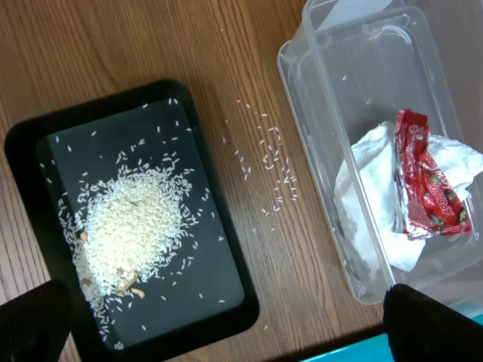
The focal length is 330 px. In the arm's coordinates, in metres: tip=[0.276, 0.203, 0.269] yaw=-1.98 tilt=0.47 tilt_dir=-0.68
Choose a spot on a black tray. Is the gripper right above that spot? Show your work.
Black tray: at (187, 321)
Spot straight below the gripper: (196, 210)
Offset right in the picture ≈ -0.009 m
Offset up in the picture ≈ -0.126 m
Picture right, in the arm's axes = (cos(yaw), sin(yaw)) = (cos(-1.98), sin(-1.98)) = (-0.398, -0.917)
Picture up, in the arm's axes = (-sin(yaw), cos(yaw)) = (0.917, -0.398)
Move = offset right × picture right + offset up × picture up = -0.009 × (-0.398, -0.917) + (-0.126) × (0.917, -0.398) = (-0.112, 0.058) m
New position = tip + move = (0.276, 0.203) + (-0.112, 0.058) = (0.164, 0.261) m
Distance to move = √((-0.112)² + 0.058²) = 0.126 m
Lined up (within 0.02 m)? 0.126 ≥ 0.02, so no
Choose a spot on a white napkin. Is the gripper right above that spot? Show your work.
White napkin: at (461, 161)
Spot straight below the gripper: (196, 210)
Offset right in the picture ≈ 0.277 m
Offset up in the picture ≈ 0.057 m
Picture right, in the arm's axes = (cos(yaw), sin(yaw)) = (cos(-1.98), sin(-1.98)) = (-0.398, -0.917)
Picture up, in the arm's axes = (-sin(yaw), cos(yaw)) = (0.917, -0.398)
Move = offset right × picture right + offset up × picture up = 0.277 × (-0.398, -0.917) + 0.057 × (0.917, -0.398) = (-0.058, -0.277) m
New position = tip + move = (0.276, 0.203) + (-0.058, -0.277) = (0.218, -0.074) m
Distance to move = √((-0.058)² + (-0.277)²) = 0.283 m
Lined up (within 0.02 m)? 0.283 ≥ 0.02, so no
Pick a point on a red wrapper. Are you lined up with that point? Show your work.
Red wrapper: at (432, 212)
Spot straight below the gripper: (196, 210)
Offset right in the picture ≈ 0.237 m
Offset up in the picture ≈ 0.004 m
Picture right, in the arm's axes = (cos(yaw), sin(yaw)) = (cos(-1.98), sin(-1.98)) = (-0.398, -0.917)
Picture up, in the arm's axes = (-sin(yaw), cos(yaw)) = (0.917, -0.398)
Move = offset right × picture right + offset up × picture up = 0.237 × (-0.398, -0.917) + 0.004 × (0.917, -0.398) = (-0.091, -0.219) m
New position = tip + move = (0.276, 0.203) + (-0.091, -0.219) = (0.185, -0.016) m
Distance to move = √((-0.091)² + (-0.219)²) = 0.237 m
Lined up (within 0.02 m)? 0.237 ≥ 0.02, so no
